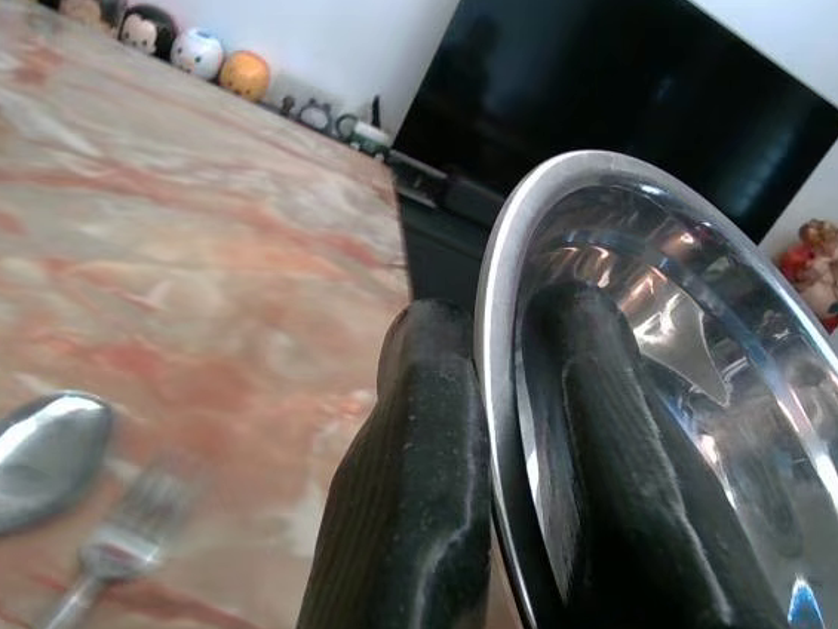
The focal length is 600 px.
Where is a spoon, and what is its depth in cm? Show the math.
Position in the image: (33, 456)
Endpoints: (47, 398), (47, 518)
Apparent size = 518 - 398 = 120 px
True size ≈ 4.4 cm
Depth = focal length · true size / apparent size = 600 · 4.4 / 120 = 22.0 cm
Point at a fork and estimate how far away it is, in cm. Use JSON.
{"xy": [107, 552], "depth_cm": 21.2}
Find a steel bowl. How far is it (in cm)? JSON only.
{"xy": [693, 390], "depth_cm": 17.4}
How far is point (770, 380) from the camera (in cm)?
17.5
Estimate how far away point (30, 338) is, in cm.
27.9
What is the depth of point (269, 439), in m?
0.297
